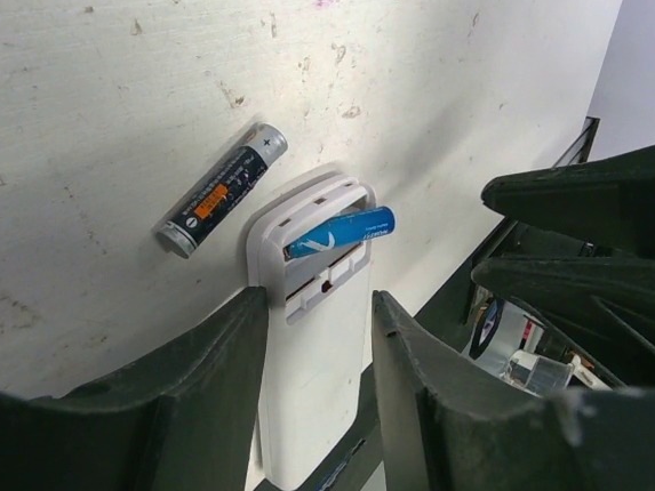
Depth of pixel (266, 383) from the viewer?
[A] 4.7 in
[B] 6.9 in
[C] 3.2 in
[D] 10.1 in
[B]
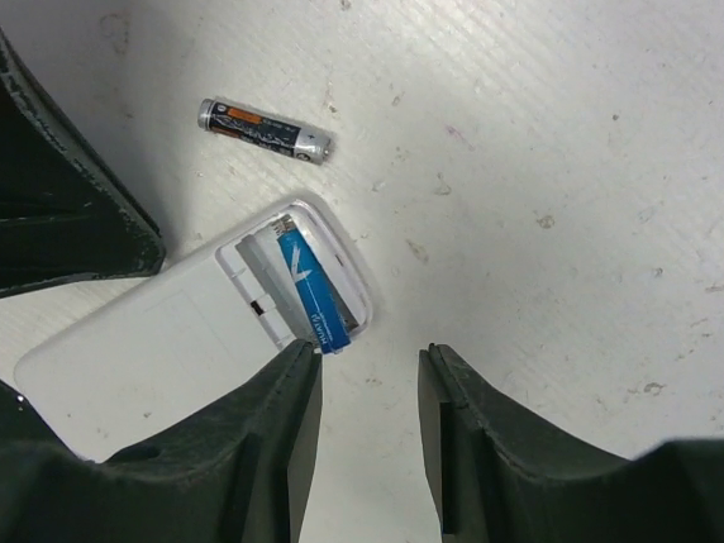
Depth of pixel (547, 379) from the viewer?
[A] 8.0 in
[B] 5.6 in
[A]
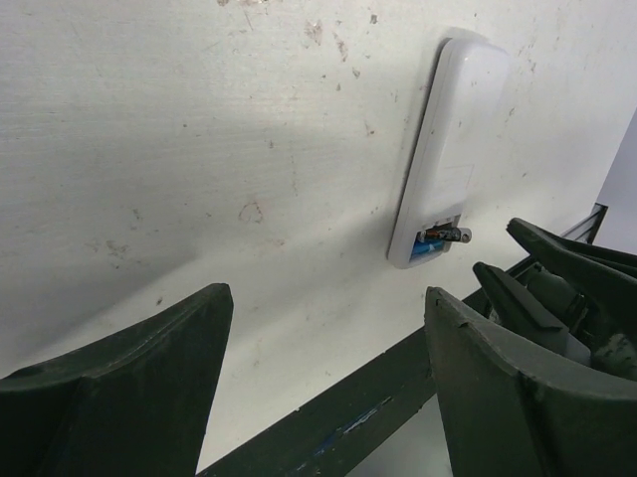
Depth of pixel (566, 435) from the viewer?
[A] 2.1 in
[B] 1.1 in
[A]
